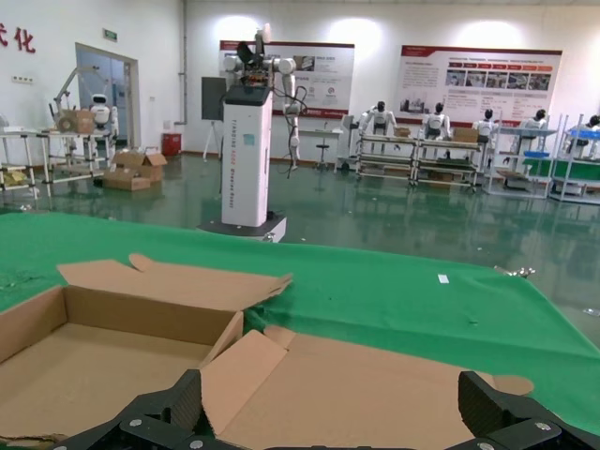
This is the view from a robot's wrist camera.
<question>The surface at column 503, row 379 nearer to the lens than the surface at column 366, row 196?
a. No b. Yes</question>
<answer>b. Yes</answer>
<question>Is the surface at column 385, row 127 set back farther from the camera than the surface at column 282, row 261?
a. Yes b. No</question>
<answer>a. Yes</answer>
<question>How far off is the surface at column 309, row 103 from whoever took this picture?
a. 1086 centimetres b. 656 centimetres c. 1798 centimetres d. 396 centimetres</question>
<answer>b. 656 centimetres</answer>
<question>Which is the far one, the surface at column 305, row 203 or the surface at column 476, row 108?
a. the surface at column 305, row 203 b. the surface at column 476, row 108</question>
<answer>b. the surface at column 476, row 108</answer>
